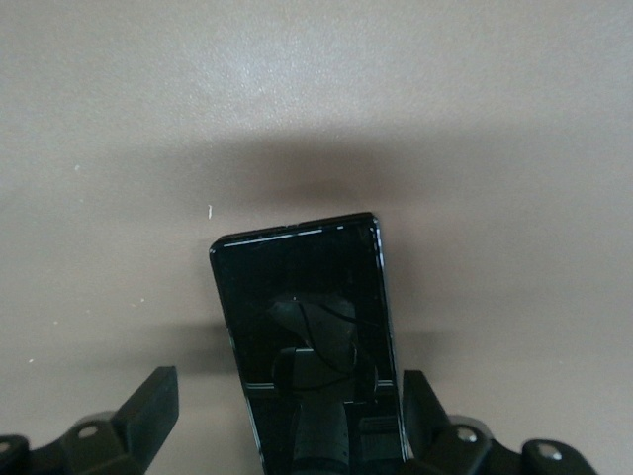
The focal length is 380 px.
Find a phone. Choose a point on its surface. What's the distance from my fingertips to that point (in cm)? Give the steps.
Where the fingertips would meet: at (293, 378), depth ≈ 16.4 cm
Phone: at (302, 286), depth ≈ 15.8 cm
Forward = object depth − fingertip depth = 15.8 − 16.4 = -0.6 cm
Right of the fingertips ≈ 0.4 cm
Down from the fingertips ≈ -4.0 cm
Total distance = √(forward² + right² + down²) = √((-0.6)² + 0.4² + (-4.0)²) = 4.1 cm
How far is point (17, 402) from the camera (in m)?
0.188
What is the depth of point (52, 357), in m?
0.181
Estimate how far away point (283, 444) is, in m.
0.177
